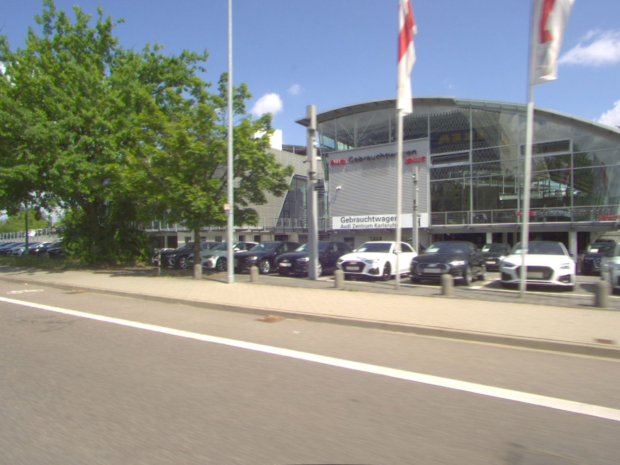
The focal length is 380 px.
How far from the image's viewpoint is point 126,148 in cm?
1827

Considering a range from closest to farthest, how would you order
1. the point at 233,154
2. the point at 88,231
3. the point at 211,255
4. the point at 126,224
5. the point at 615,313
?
the point at 615,313, the point at 233,154, the point at 211,255, the point at 88,231, the point at 126,224

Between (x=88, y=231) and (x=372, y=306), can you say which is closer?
(x=372, y=306)

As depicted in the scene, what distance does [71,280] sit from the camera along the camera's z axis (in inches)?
541

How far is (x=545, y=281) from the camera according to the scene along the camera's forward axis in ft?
31.9

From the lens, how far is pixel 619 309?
22.4ft

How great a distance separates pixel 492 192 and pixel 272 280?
53.8 m

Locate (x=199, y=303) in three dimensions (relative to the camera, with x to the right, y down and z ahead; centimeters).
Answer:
(-267, 167, 934)

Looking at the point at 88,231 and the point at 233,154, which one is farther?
the point at 88,231

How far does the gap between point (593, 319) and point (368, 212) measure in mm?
24789

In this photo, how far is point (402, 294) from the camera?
9.13 meters

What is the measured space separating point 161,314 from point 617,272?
10925 mm

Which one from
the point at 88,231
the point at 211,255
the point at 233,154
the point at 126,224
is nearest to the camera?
the point at 233,154

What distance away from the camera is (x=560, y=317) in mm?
6402

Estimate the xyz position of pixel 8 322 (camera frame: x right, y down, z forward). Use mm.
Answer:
(-5703, 1639, 7472)

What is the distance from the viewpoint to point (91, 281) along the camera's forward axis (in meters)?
13.6

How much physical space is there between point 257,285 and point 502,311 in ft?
21.9

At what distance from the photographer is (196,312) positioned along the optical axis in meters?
8.48

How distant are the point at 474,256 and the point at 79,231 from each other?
19.1 m

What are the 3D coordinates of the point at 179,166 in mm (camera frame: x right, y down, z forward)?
(-4459, -2167, 13304)

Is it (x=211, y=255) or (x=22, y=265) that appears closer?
(x=211, y=255)

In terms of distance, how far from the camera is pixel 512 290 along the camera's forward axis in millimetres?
10325

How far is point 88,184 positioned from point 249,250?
23.9ft
